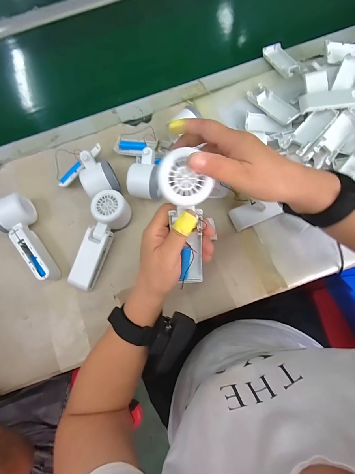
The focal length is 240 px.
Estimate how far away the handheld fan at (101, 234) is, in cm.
39.9
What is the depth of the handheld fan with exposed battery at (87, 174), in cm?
41.8
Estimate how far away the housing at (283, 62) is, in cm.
47.5
